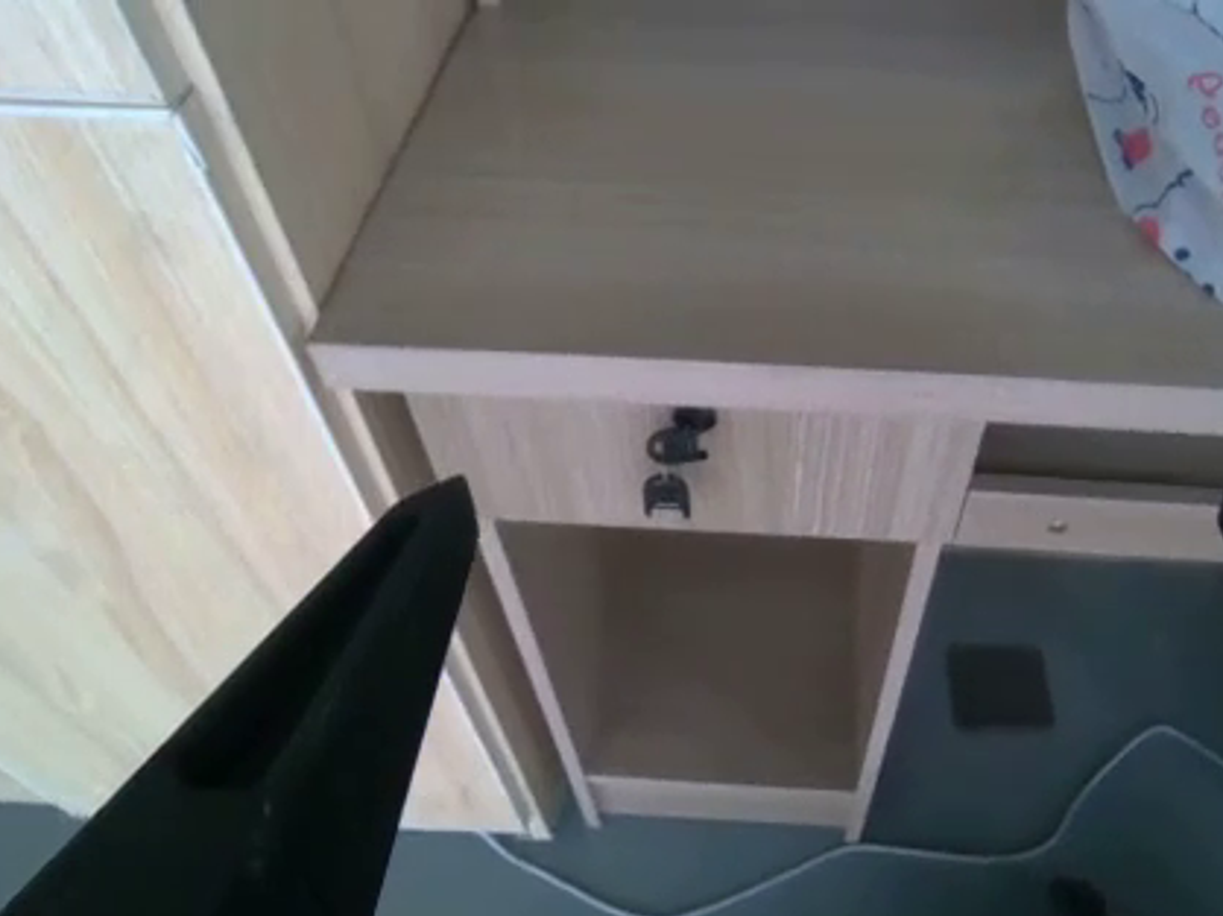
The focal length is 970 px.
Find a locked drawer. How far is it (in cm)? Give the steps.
Location: (791, 472)
Opposite edges: (428, 454), (966, 482)
Size in the image = sqrt((966 - 428)**2 + (482 - 454)**2) = 539 px
Real size ~ 29.6 cm
Depth = focal length * real size / size in the image = 970 * 29.6 / 539 = 53.3 cm
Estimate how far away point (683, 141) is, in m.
0.56
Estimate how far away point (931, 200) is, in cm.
53.5
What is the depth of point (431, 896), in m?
1.01
